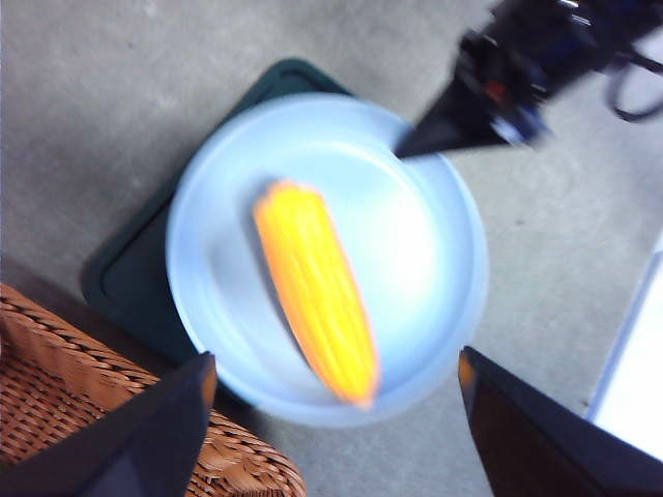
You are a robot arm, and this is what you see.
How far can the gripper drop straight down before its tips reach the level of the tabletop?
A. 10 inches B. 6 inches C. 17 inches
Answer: A
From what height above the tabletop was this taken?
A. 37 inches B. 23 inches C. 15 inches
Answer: C
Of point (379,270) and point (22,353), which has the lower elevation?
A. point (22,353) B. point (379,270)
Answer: A
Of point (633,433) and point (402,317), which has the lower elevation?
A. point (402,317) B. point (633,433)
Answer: B
